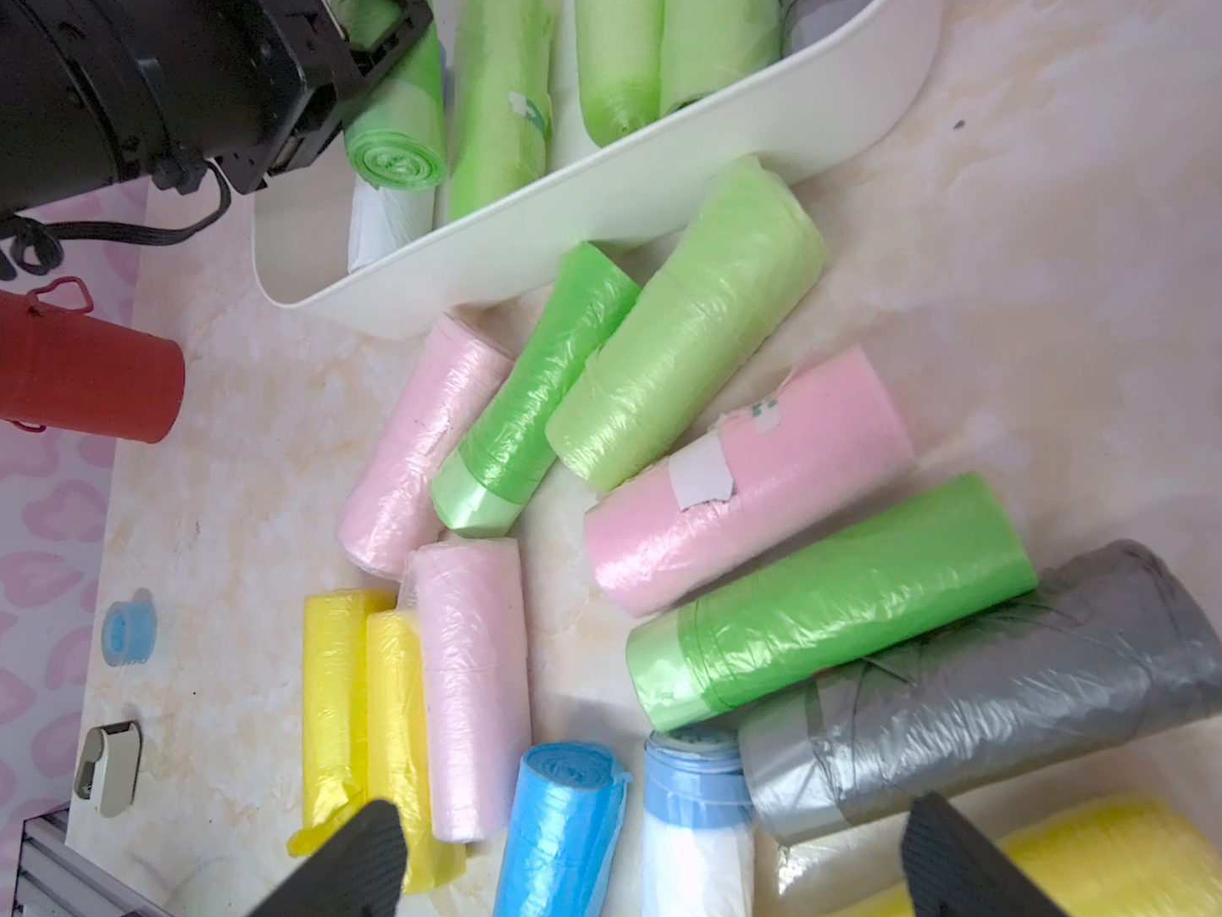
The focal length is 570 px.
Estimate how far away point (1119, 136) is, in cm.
20.9
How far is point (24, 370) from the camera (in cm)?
42.0
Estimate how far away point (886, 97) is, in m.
0.216
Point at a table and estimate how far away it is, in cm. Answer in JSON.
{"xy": [1157, 349], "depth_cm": 19.9}
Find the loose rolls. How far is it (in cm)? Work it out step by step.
Position in the image: (830, 603)
Opposite edges: (631, 678), (1013, 526)
Apparent span = √((1013 - 631)² + (678 - 526)²) = 411 px
Physical span ≈ 14.5 cm
Depth = focal length · physical span / apparent span = 570 · 14.5 / 411 = 20.1 cm
